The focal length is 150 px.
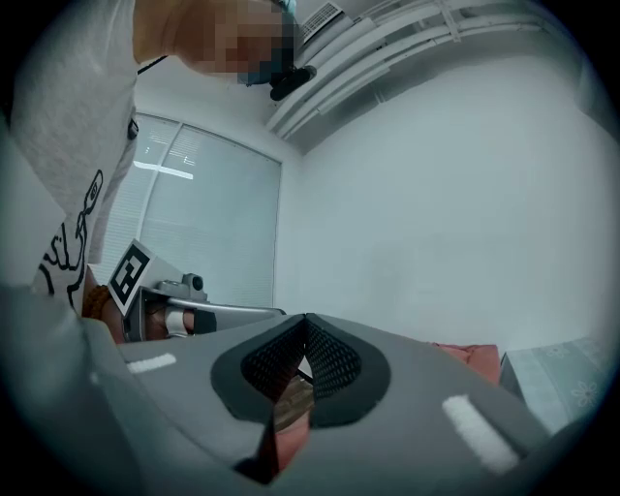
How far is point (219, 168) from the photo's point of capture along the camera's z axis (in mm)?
1100

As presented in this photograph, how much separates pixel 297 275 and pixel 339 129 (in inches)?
65.61

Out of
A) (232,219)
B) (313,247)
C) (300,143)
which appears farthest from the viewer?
(300,143)

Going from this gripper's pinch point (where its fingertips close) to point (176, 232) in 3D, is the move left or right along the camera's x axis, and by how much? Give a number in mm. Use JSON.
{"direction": "left", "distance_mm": 968}

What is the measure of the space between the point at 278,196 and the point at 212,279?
1013 mm

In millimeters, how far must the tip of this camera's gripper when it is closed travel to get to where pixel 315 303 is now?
1285

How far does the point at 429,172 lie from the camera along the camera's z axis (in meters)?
0.740

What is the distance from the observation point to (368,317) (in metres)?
0.930

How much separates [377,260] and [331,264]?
0.394m

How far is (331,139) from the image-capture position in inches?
55.70

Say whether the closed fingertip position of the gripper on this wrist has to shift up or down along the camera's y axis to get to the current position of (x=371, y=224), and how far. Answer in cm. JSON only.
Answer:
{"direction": "up", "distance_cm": 19.9}

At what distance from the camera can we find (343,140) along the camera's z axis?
4.247 ft

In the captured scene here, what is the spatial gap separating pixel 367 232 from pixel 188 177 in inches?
58.40

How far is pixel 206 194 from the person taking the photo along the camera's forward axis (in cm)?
102.6

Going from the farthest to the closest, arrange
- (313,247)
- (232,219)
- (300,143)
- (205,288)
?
1. (300,143)
2. (313,247)
3. (232,219)
4. (205,288)

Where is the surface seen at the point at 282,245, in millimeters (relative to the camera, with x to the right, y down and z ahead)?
(-270, 15, 1452)

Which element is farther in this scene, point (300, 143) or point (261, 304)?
point (300, 143)

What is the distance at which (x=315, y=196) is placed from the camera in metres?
1.484

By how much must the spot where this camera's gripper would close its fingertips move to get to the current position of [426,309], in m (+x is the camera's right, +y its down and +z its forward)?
(0.699, 0.333, 0.577)

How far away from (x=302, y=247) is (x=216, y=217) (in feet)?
2.811

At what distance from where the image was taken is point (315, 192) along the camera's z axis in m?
1.486

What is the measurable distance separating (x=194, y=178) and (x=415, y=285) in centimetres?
178.2

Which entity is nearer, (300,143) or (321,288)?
(321,288)

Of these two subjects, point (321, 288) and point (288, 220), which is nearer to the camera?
point (321, 288)

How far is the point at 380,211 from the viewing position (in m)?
0.982

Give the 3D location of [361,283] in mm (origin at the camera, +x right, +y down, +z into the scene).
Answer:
(383, 287, 1014)

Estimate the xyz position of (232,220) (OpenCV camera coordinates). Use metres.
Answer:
(-0.658, -0.202, 1.155)
